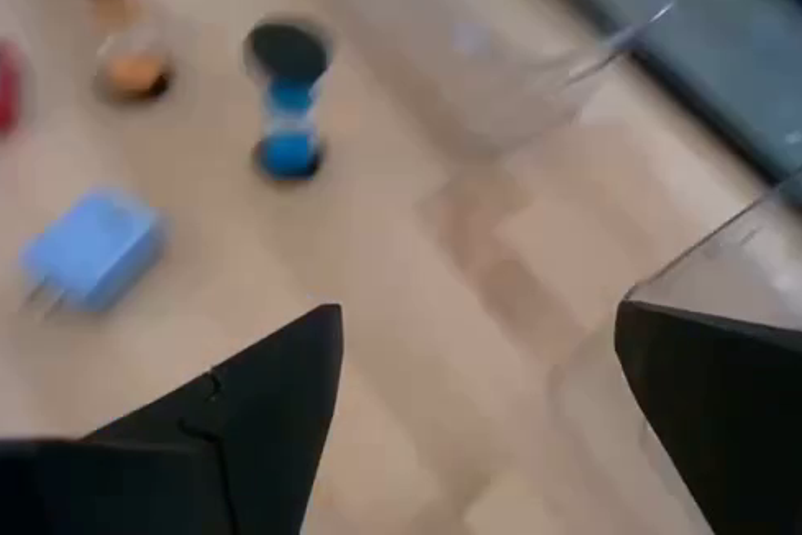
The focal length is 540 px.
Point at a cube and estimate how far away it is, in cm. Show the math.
Pixel: (91, 251)
Edges: (60, 219), (128, 287)
Apparent size = √((128 − 60)² + (287 − 219)²) = 96 px
Physical size ≈ 5.0 cm
Distance from the camera = focal length × physical size / apparent size = 540 × 5.0 / 96 = 28.1 cm
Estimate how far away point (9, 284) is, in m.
0.292
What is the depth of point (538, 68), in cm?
47.9
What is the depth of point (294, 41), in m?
0.293
